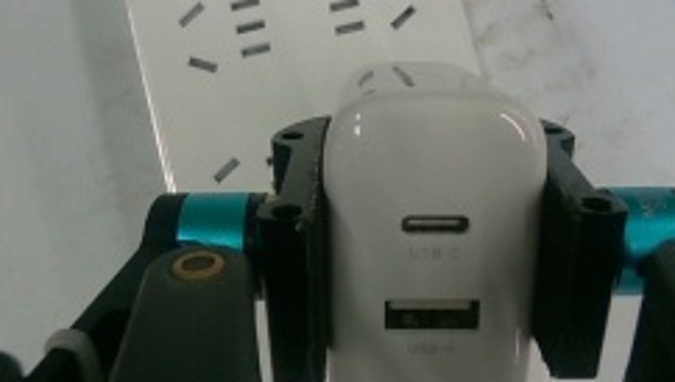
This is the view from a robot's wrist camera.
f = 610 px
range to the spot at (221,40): 6 inches
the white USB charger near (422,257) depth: 4 inches
